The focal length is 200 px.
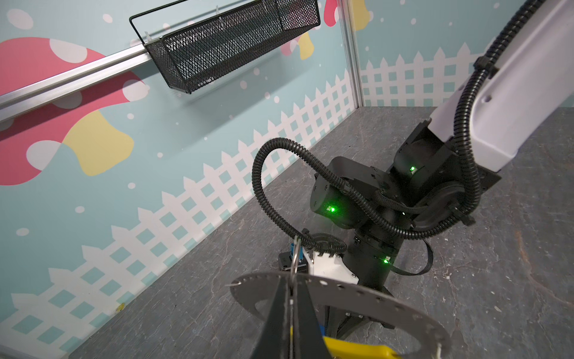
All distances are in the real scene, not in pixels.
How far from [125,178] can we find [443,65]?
939 mm

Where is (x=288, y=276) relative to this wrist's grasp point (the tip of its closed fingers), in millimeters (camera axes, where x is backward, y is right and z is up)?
(4, 0, 8)

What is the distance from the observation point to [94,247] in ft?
1.475

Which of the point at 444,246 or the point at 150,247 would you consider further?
the point at 150,247

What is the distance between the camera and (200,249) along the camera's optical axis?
53.2 cm

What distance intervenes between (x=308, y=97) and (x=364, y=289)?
720 millimetres

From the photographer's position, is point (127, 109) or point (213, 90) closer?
point (127, 109)

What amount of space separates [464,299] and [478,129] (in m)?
0.235

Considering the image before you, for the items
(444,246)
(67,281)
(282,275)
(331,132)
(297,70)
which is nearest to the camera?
(282,275)

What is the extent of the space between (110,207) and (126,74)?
27.7 cm

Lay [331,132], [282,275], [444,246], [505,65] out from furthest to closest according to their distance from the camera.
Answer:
[331,132] > [444,246] > [505,65] > [282,275]

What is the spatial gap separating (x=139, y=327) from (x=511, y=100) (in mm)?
656

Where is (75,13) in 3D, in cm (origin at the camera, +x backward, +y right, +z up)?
(-36.9, -39.7, 27.4)

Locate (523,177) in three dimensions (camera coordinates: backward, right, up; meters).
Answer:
(-0.375, 0.435, -0.007)

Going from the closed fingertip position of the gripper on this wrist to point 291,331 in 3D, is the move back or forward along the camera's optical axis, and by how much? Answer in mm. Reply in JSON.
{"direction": "back", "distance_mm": 19}

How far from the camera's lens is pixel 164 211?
0.524m

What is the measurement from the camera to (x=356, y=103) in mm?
909

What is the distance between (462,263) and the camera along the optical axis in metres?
0.305

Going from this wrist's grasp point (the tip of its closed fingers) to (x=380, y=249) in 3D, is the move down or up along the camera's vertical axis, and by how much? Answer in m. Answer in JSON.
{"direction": "down", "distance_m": 0.031}

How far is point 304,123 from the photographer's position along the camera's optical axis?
0.759 metres

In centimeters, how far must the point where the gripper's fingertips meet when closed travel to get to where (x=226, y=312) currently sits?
36.3

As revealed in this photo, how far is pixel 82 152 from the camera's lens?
40.9 centimetres

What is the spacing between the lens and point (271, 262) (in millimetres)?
425

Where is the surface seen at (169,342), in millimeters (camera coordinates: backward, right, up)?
(-372, -226, -293)

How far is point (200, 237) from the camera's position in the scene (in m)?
0.598

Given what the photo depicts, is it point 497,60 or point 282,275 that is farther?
point 497,60

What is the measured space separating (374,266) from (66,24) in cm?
63.1
